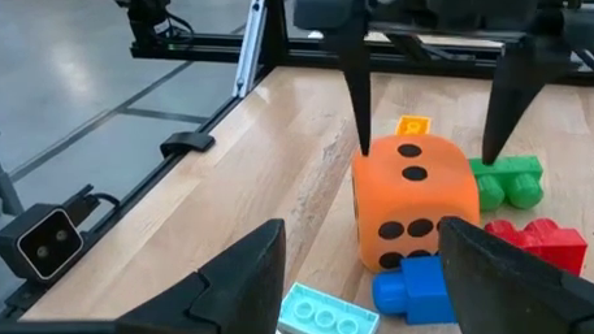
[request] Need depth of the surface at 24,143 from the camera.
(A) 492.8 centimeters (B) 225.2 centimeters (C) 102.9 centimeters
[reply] (B)
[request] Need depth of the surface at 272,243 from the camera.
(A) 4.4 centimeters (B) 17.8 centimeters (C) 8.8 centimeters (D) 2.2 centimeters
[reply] (C)
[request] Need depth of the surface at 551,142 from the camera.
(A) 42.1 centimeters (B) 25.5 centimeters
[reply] (A)
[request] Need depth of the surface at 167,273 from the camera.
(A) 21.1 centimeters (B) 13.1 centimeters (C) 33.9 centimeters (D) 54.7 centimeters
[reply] (C)
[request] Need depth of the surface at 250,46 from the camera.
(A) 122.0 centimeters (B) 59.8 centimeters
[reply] (B)
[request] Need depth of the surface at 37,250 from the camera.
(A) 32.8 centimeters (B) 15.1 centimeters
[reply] (A)
